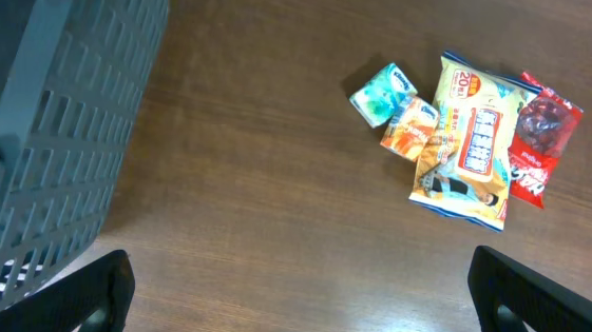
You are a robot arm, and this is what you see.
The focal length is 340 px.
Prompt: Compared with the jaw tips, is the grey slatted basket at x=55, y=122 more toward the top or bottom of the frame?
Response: The grey slatted basket at x=55, y=122 is closer to the top edge than the jaw tips.

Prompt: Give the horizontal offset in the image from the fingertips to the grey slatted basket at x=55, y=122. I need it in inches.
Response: 6.2 in left or so.

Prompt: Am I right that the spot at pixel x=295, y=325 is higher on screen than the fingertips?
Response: No.

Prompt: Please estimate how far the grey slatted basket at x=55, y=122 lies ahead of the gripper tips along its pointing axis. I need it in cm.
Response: Roughly 12.9 cm.

